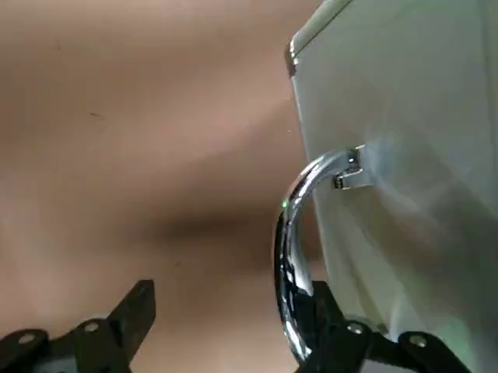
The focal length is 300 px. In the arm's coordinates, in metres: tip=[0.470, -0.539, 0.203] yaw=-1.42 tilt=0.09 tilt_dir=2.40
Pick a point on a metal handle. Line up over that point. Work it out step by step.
Metal handle: pixel (341, 166)
Going straight down, the gripper lands at: (257, 203)
Offset right in the picture ≈ 0.062 m
Offset up in the picture ≈ 0.059 m
Picture right, in the arm's axes = (cos(yaw), sin(yaw)) = (cos(-1.42), sin(-1.42)) = (0.150, -0.989)
Picture up, in the arm's axes = (-sin(yaw), cos(yaw)) = (0.989, 0.150)
Move = offset right × picture right + offset up × picture up = 0.062 × (0.150, -0.989) + 0.059 × (0.989, 0.150) = (0.068, -0.052) m
Goal = tip + move = (0.470, -0.539) + (0.068, -0.052) = (0.538, -0.591) m
Distance to move = √(0.068² + (-0.052)²) = 0.086 m
Lined up before moving (within 0.02 m)? 0.086 ≥ 0.02, so no
